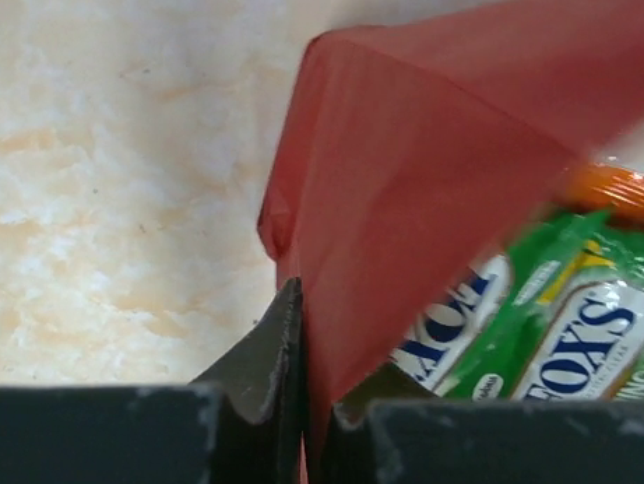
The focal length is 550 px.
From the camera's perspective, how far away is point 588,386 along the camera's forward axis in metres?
0.228

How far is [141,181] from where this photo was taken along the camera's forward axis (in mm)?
316

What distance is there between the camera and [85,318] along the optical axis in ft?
1.124

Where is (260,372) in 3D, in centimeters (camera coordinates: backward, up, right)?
(-8.5, -2.0, -1.0)

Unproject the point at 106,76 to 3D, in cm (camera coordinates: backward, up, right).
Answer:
(-29.6, 9.2, -12.0)

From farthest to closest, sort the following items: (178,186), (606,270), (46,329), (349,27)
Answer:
1. (46,329)
2. (178,186)
3. (349,27)
4. (606,270)

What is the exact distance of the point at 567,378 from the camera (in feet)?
0.747

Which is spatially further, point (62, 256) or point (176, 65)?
point (62, 256)

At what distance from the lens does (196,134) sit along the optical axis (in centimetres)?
30.9

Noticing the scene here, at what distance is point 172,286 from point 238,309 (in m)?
0.044

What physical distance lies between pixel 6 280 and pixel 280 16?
0.231 metres

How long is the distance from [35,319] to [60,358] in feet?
0.101

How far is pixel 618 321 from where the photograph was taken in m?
0.212

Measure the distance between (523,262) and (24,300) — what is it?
0.968ft

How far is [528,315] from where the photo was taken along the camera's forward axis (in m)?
0.214

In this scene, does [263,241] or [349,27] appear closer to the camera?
[349,27]

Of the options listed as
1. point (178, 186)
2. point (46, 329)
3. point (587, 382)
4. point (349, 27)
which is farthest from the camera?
point (46, 329)

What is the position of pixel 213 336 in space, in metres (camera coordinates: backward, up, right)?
(-0.351, -0.060, -0.070)

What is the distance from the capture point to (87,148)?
30.8 centimetres

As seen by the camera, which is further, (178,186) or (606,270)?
(178,186)

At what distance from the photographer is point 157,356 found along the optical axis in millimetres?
354

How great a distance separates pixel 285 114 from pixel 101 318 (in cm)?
17.4

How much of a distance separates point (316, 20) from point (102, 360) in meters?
0.249
